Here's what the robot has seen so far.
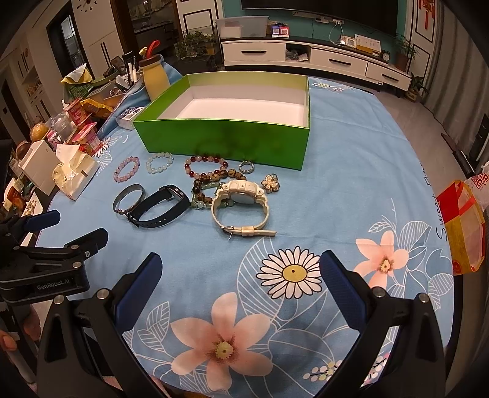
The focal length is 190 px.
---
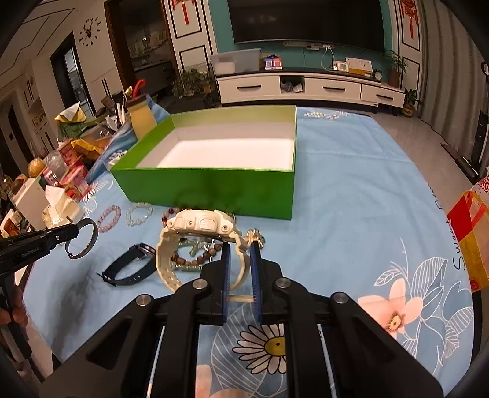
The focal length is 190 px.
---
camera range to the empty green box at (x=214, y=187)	212 mm
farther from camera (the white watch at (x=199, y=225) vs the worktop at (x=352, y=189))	the worktop
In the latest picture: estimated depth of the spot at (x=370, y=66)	1308 mm
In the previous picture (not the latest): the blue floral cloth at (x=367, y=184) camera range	237 mm
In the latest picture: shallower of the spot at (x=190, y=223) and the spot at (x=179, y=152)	the spot at (x=190, y=223)
